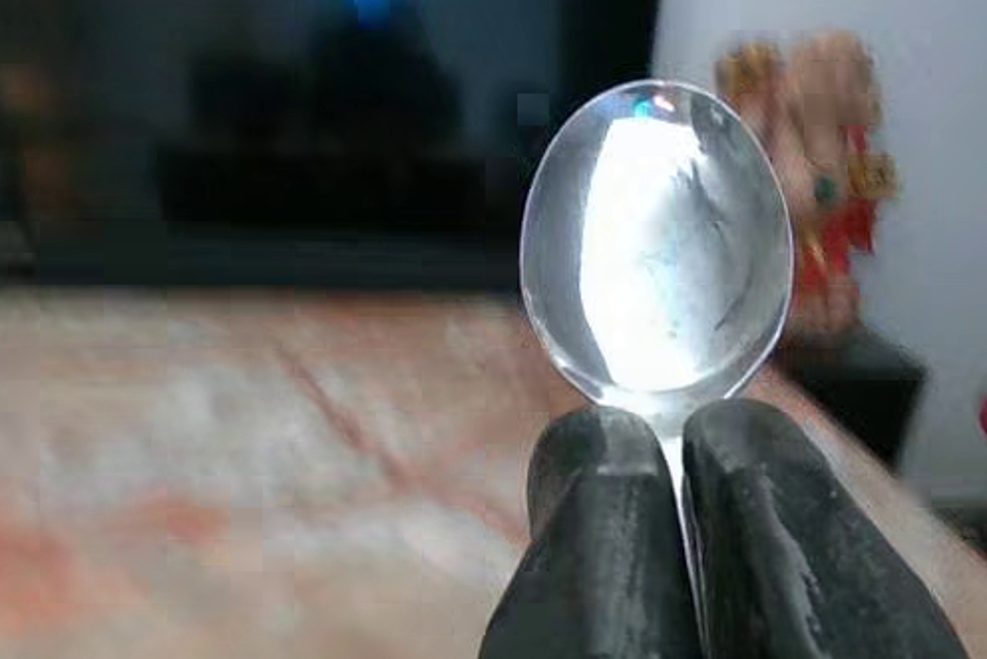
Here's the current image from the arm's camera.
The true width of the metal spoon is 4.3 centimeters.
